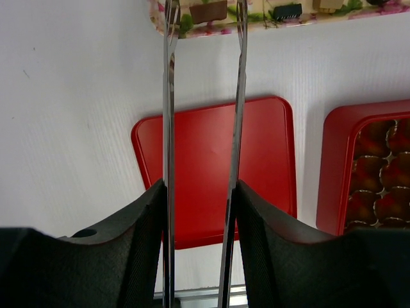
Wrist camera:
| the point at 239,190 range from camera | 0.12 m |
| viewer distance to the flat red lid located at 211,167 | 0.31 m |
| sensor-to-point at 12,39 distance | 0.26 m |
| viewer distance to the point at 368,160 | 0.27 m |
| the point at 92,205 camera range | 0.33 m |
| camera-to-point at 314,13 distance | 0.25 m |
